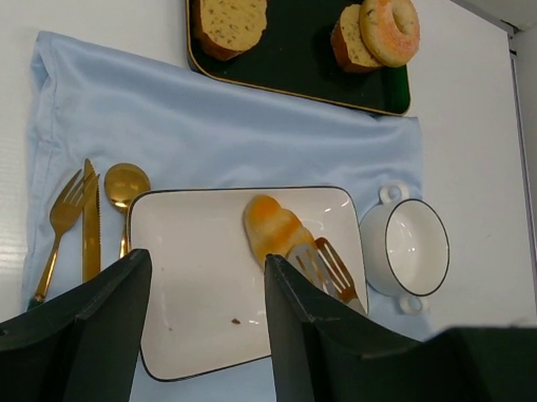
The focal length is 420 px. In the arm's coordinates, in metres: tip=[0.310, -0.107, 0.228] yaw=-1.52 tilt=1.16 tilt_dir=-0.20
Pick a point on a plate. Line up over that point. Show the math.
Plate: pixel (206, 311)
Where the gripper would land: (84, 284)
Gap right in the picture: about 0.105 m
Gap up in the picture: about -0.021 m
Picture right, in the arm's axes = (cos(yaw), sin(yaw)) = (cos(-1.52), sin(-1.52)) = (0.051, -0.999)
Picture up, in the arm's axes = (-sin(yaw), cos(yaw)) = (0.999, 0.051)
Move = gap right * picture right + gap up * picture up = 0.105 * (0.051, -0.999) + (-0.021) * (0.999, 0.051) = (-0.016, -0.106) m
Goal = tip + move = (0.310, -0.107) + (-0.016, -0.106) = (0.294, -0.213) m
Length of the move = sqrt((-0.016)^2 + (-0.106)^2) = 0.107 m
Lined up to begin with (within 0.02 m)? 0.107 >= 0.02, so no
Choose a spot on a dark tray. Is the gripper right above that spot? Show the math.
Dark tray: pixel (292, 62)
Where the gripper would land: (84, 284)
Gap right in the picture: about 0.207 m
Gap up in the picture: about 0.254 m
Picture right, in the arm's axes = (cos(yaw), sin(yaw)) = (cos(-1.52), sin(-1.52)) = (0.051, -0.999)
Picture up, in the arm's axes = (-sin(yaw), cos(yaw)) = (0.999, 0.051)
Move = gap right * picture right + gap up * picture up = 0.207 * (0.051, -0.999) + 0.254 * (0.999, 0.051) = (0.264, -0.194) m
Goal = tip + move = (0.310, -0.107) + (0.264, -0.194) = (0.574, -0.301) m
Length of the move = sqrt(0.264^2 + (-0.194)^2) = 0.328 m
Lined up (within 0.02 m)? 0.328 >= 0.02, so no
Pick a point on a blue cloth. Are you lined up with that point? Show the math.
Blue cloth: pixel (110, 106)
Where the gripper would land: (84, 284)
Gap right in the picture: about 0.008 m
Gap up in the picture: about 0.153 m
Picture right, in the arm's axes = (cos(yaw), sin(yaw)) = (cos(-1.52), sin(-1.52)) = (0.051, -0.999)
Picture up, in the arm's axes = (-sin(yaw), cos(yaw)) = (0.999, 0.051)
Move = gap right * picture right + gap up * picture up = 0.008 * (0.051, -0.999) + 0.153 * (0.999, 0.051) = (0.153, 0.000) m
Goal = tip + move = (0.310, -0.107) + (0.153, 0.000) = (0.463, -0.107) m
Length of the move = sqrt(0.153^2 + 0.000^2) = 0.153 m
Lined up (within 0.02 m)? 0.153 >= 0.02, so no
